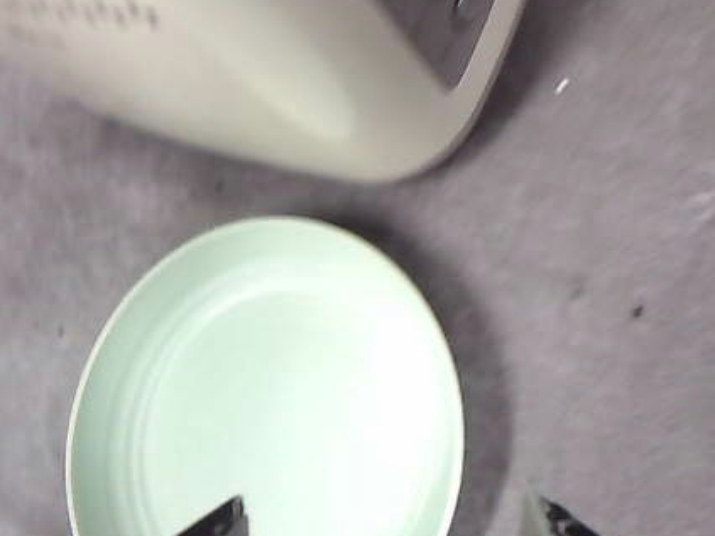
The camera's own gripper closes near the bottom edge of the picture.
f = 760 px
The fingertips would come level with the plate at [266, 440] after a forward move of 198mm.
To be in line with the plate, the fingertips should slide 56mm left.
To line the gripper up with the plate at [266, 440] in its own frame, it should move 56mm left and 84mm down.
